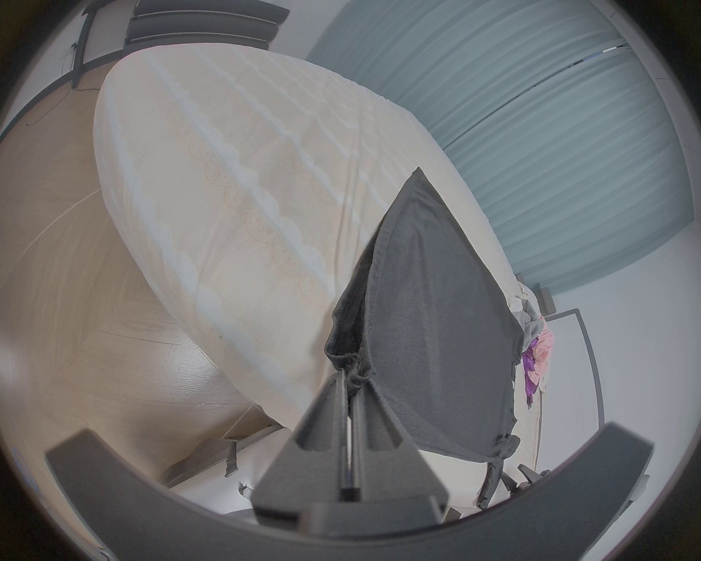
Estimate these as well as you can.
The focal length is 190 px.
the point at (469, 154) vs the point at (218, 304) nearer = the point at (218, 304)
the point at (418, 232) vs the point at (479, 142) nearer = the point at (418, 232)
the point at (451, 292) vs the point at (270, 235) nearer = the point at (270, 235)
